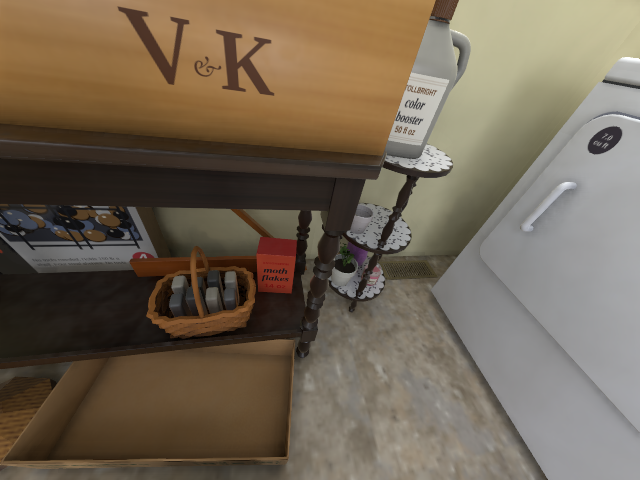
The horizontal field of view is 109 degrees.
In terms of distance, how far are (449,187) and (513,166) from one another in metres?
0.282

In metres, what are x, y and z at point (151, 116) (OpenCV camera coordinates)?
(-0.192, -0.141, 0.262)

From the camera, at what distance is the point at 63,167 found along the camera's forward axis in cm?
27.0

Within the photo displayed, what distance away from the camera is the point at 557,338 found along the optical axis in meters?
0.612

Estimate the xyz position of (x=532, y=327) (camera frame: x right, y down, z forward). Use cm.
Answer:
(63.3, 26.1, 68.4)

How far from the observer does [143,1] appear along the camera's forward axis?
0.667 feet

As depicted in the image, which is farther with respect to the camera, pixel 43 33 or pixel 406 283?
pixel 406 283

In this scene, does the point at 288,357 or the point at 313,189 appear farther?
the point at 288,357

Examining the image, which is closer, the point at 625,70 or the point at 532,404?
the point at 625,70

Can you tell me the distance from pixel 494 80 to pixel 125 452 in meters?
1.498

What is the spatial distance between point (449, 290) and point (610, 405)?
502 mm

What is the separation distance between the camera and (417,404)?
0.764m

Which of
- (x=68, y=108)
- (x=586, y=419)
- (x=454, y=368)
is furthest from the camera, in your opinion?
(x=454, y=368)

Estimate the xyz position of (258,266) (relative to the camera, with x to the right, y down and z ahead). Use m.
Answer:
(-0.189, 0.081, 0.705)

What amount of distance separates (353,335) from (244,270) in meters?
0.503

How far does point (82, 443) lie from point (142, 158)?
0.796 m

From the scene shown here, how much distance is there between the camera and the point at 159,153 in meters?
0.256

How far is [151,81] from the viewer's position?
0.791ft

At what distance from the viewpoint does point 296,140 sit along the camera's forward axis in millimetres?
309

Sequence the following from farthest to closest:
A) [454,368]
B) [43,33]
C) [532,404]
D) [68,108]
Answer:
[454,368] → [532,404] → [68,108] → [43,33]

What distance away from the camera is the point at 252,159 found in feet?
0.914

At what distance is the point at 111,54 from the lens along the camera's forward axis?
0.729 ft

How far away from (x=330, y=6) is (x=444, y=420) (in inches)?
40.94
